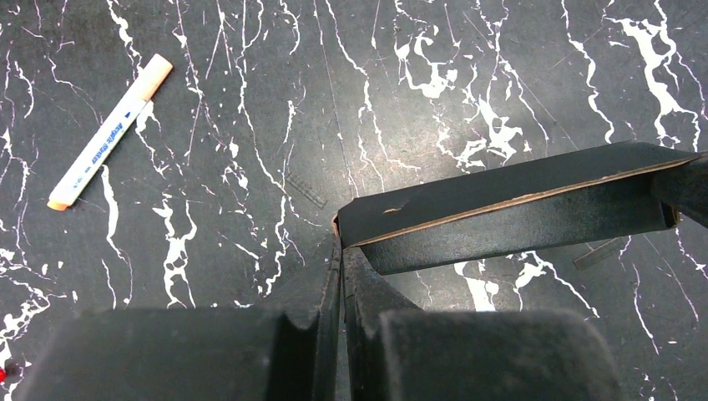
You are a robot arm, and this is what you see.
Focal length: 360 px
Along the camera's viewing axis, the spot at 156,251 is 24 cm out.
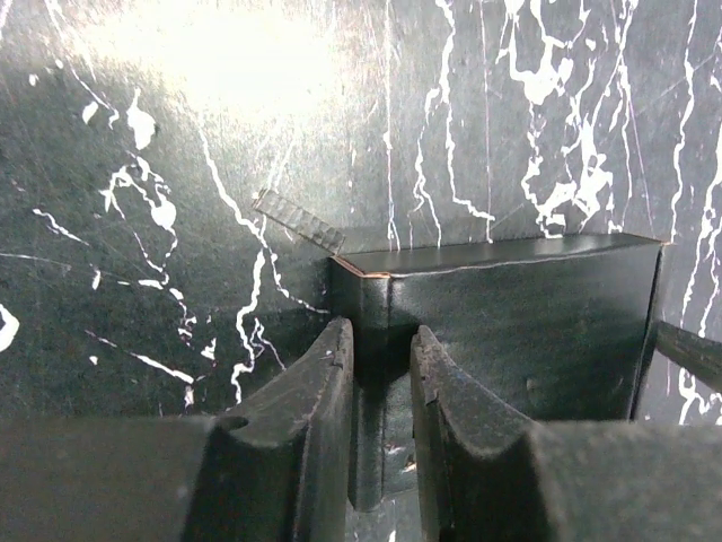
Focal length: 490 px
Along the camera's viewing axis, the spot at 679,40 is 20 cm out.
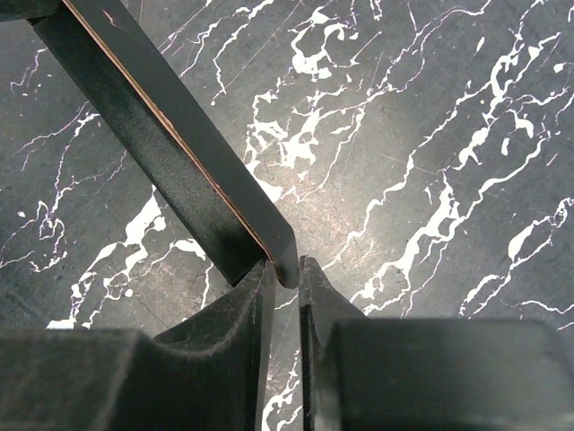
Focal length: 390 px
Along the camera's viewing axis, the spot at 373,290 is 24 cm out.
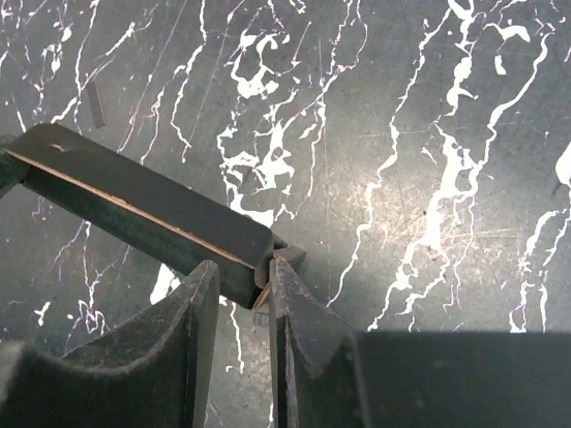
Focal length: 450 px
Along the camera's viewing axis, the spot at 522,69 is 25 cm out.
